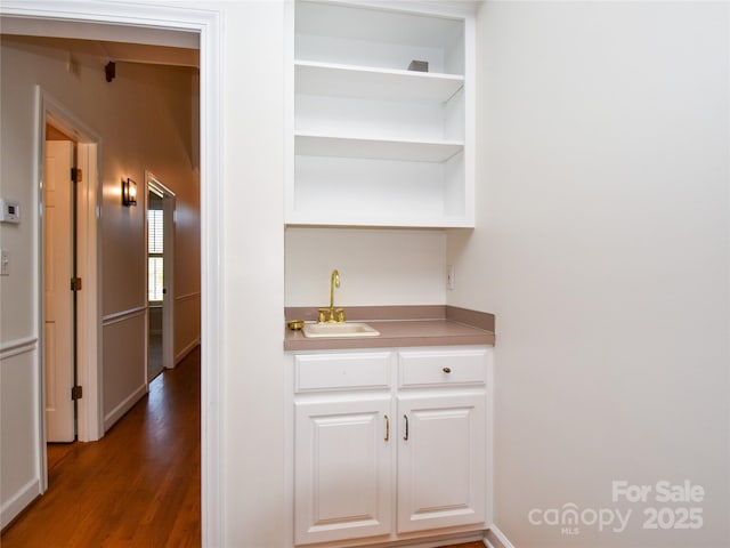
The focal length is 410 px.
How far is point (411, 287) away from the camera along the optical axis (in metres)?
2.24

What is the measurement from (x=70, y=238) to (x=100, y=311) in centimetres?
53

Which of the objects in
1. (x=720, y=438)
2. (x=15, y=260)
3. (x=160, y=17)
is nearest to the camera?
(x=720, y=438)

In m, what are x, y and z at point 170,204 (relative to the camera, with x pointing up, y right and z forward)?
(0.84, -2.36, 4.91)

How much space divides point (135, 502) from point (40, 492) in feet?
1.67

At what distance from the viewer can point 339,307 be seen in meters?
2.13

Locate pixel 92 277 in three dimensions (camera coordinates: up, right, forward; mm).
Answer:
(-27, -1854, 2762)

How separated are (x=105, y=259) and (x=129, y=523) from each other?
6.05 ft

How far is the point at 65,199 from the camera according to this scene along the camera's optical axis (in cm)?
271

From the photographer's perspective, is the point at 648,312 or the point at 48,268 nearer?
the point at 648,312

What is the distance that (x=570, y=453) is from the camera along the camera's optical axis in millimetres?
1302

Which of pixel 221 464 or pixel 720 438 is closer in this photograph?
pixel 720 438

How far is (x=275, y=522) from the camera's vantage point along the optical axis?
156 centimetres

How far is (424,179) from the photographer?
2229mm

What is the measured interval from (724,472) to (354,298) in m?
1.58

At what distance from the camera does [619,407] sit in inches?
44.0

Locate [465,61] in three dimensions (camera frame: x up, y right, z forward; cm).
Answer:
(100, 47, 190)

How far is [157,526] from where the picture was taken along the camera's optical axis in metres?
1.85

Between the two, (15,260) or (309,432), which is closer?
(309,432)

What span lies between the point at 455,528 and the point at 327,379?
85cm

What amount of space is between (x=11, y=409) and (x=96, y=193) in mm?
1499

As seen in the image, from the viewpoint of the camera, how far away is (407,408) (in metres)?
1.65

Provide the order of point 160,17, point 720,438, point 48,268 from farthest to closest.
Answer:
point 48,268, point 160,17, point 720,438
